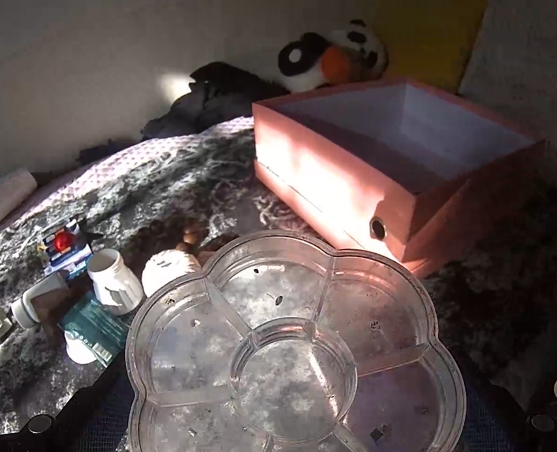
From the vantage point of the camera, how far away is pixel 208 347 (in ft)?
0.31

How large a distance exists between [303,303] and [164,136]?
0.70m

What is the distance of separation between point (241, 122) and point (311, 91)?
260mm

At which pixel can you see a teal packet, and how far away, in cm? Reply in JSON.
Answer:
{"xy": [95, 324], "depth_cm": 28.3}

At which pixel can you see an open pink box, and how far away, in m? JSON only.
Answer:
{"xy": [388, 156], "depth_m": 0.560}

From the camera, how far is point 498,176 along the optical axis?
0.32 metres

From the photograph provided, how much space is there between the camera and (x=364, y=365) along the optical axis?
88 millimetres

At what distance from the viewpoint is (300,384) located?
0.09 meters

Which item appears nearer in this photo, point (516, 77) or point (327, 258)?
point (327, 258)

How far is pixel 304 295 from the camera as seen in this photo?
102 millimetres

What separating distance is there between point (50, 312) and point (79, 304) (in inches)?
2.78

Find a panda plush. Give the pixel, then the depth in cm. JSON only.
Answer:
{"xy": [332, 56], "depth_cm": 68.6}

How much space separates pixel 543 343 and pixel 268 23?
88.8 cm

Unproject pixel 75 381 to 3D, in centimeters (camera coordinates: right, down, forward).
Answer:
(-20.8, 15.3, 26.8)

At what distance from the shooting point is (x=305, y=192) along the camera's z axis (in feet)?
1.36

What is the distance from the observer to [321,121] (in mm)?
524

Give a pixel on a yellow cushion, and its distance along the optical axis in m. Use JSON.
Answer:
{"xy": [430, 36], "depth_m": 0.693}

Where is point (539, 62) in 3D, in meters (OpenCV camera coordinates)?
(0.568, -0.377, 0.510)

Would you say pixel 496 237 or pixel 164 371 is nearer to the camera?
pixel 164 371

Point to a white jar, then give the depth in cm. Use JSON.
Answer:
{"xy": [114, 282], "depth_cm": 32.1}

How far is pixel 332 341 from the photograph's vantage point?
9.3 cm

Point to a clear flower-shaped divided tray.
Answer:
[295,365]

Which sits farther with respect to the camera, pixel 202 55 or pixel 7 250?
pixel 202 55
